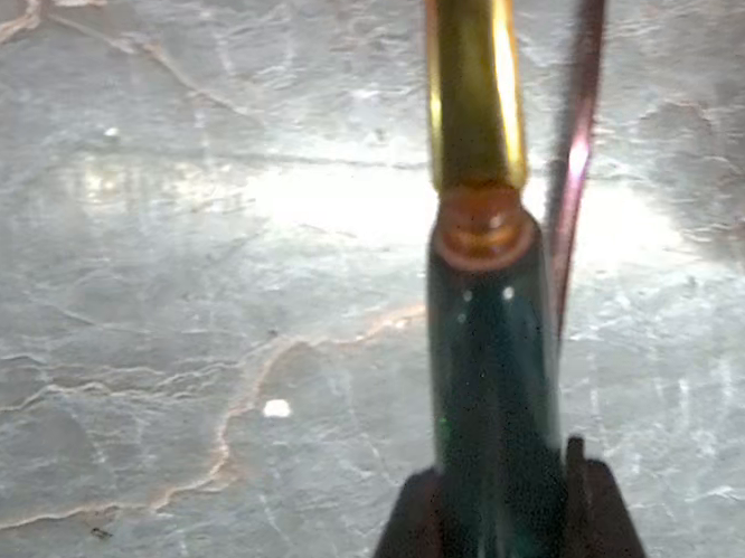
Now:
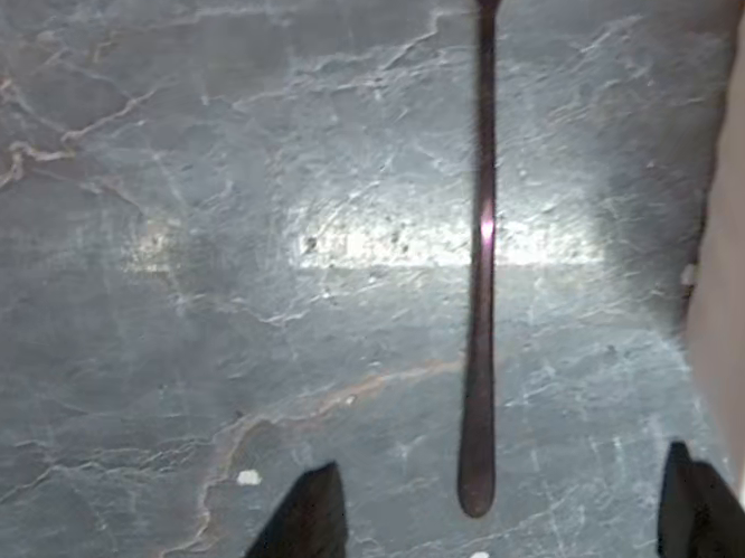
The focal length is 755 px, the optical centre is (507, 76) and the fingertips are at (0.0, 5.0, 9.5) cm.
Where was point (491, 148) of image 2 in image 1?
[596, 37]
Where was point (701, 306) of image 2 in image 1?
out of view
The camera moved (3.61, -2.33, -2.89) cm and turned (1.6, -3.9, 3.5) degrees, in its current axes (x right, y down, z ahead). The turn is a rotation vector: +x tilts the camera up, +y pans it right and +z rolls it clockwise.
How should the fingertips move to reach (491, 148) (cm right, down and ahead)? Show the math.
Match in image 1: (596, 37)
Lens distortion: small
Without the rotation = (596, 37) rotated by (-1.6, 3.9, -3.5) degrees = (647, 51)
Disparity in x = 647 - 491 = 156 px
Pixels from centre = 647 - 507 = 140 px
Depth = (focal length * move right - pixels from centre * move ahead) / disparity = (755 * 3.61 - 140 * (-2.89)) / 156 = (2725.55 - (-404.6)) / 156 = 3130.15 / 156 = 20.1 cm
Right of the camera = (x - centre x) * depth / focal length = (491 - 507) * 20.1 / 755 = -0.4 cm
Down from the camera = (y - centre y) * depth / focal length = (148 - 76) * 20.1 / 755 = 1.9 cm
From the fingertips = (right, down, depth) - fingertips = (-0.4, 1.9, 20.1) - (0.0, 5.0, 9.5) = (-0.4, -3.1, 10.6) cm
If I closed now, would that point be between the fingertips? no
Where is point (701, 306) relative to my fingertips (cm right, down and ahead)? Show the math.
Match in image 1: out of view, so can't triangulate
Depth by eye ~ 20.9 cm
Right of the camera ~ 5.4 cm
Down from the camera ~ 6.0 cm
From the fingertips = (right, down, depth) - fingertips = (5.4, 6.0, 20.9) - (0.0, 5.0, 9.5) = (5.4, 1.0, 11.4) cm
If I closed now, would that point be between the fingertips? no
